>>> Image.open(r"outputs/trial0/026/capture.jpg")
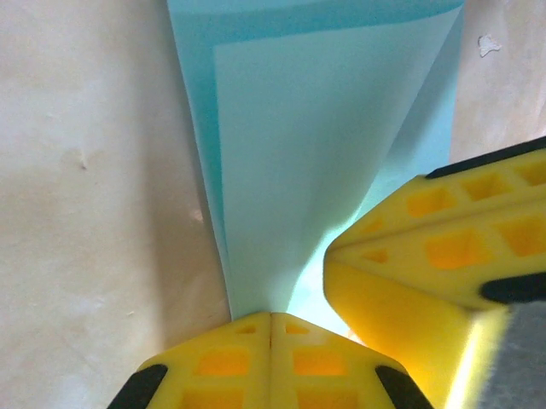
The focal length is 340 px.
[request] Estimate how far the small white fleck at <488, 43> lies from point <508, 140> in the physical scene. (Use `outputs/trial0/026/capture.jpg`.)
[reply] 54 millimeters.
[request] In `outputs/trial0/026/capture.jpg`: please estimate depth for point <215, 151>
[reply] 70 millimeters.
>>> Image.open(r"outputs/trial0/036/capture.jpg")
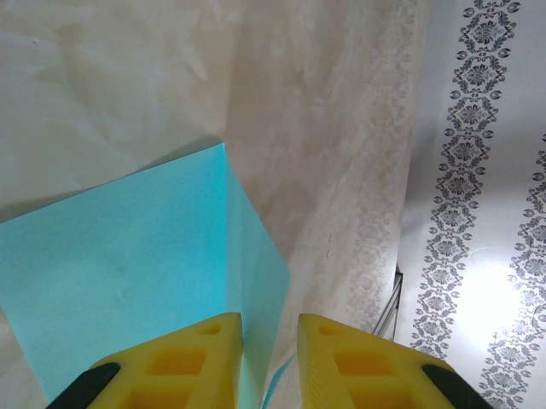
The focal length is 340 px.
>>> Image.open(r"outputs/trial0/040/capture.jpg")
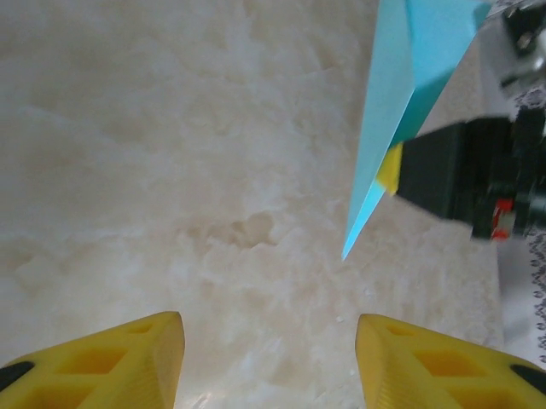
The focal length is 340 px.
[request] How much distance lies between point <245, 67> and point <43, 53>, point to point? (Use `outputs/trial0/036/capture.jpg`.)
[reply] 88 millimeters.
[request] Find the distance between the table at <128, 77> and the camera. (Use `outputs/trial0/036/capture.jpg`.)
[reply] 109 millimeters.
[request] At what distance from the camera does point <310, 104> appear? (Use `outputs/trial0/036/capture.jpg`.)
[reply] 218 millimeters.
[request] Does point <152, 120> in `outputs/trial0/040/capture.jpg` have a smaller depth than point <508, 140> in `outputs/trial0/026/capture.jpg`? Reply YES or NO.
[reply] NO.
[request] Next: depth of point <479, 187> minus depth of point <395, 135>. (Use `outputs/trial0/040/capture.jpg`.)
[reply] -40 millimeters.
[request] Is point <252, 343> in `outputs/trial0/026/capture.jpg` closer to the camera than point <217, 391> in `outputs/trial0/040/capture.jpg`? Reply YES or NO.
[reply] YES.
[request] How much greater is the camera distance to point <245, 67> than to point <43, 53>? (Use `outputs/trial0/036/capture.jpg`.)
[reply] 69 millimeters.
